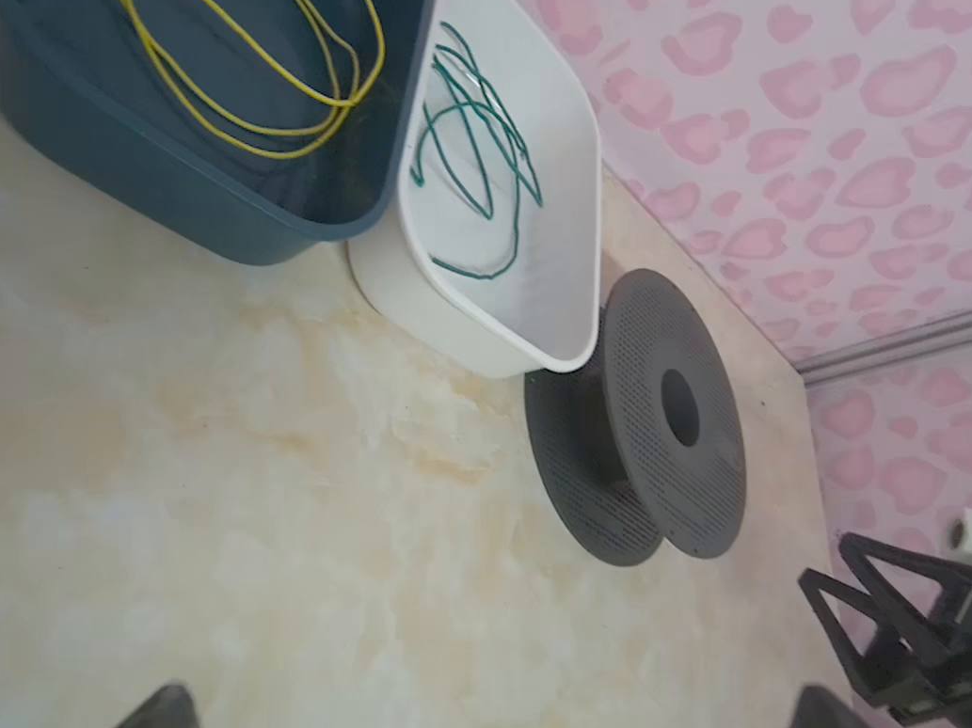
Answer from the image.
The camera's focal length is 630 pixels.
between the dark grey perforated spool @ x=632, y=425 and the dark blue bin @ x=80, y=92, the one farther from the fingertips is the dark grey perforated spool.
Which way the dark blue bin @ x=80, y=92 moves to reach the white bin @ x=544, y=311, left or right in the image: right.
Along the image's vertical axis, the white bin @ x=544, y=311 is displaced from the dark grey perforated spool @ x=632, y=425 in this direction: up.
